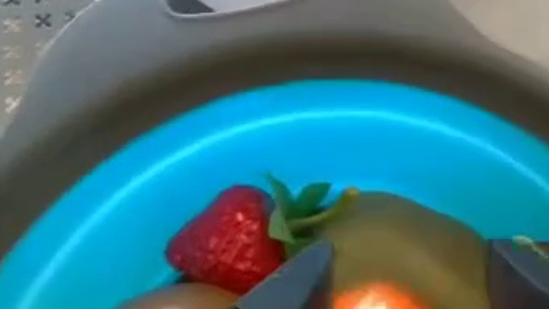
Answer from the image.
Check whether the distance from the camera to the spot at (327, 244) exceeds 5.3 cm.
yes
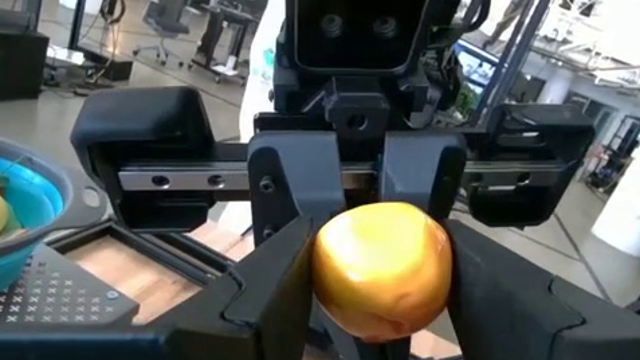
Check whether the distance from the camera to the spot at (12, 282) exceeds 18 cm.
yes
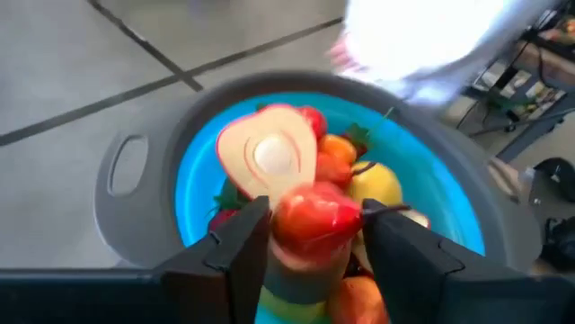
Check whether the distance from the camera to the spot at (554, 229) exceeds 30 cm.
yes
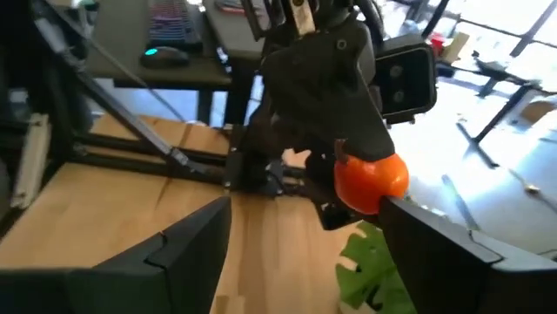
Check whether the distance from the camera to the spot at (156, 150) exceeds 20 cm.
yes
